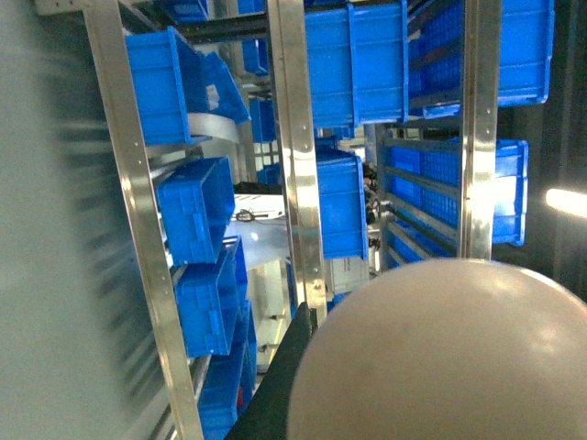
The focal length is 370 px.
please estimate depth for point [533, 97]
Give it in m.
1.069
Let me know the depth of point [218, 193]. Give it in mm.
1761
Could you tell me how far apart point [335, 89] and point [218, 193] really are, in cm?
83.9
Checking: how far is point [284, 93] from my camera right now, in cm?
110.8
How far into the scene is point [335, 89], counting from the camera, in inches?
44.9
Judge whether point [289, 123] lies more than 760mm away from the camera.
Yes
